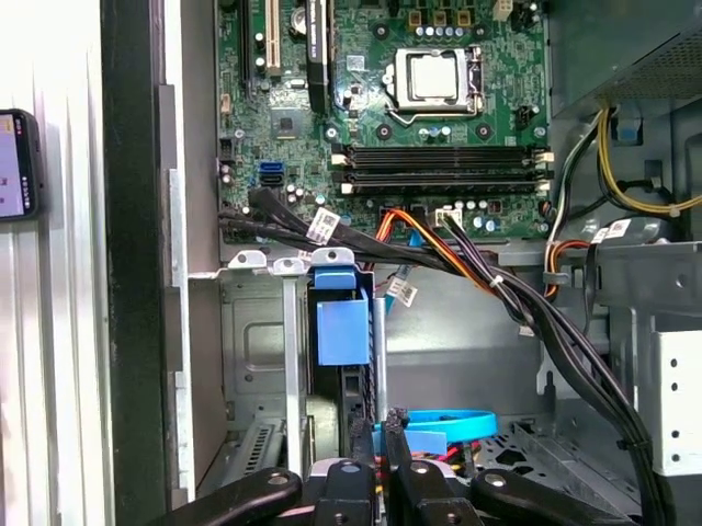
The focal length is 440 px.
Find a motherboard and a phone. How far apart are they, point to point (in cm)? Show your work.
Motherboard: at (364, 109), depth ≈ 31.8 cm
Phone: at (20, 152), depth ≈ 30.6 cm
Difference across the image ≈ 24.8 cm
Depth difference = 31.8 - 30.6 = 1.2 cm
Distance = √(difference across the image² + depth difference²) = √(24.8² + 1.2²) = 24.8 cm
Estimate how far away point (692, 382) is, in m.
0.180
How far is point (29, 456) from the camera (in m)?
0.322
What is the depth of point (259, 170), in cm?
30.8
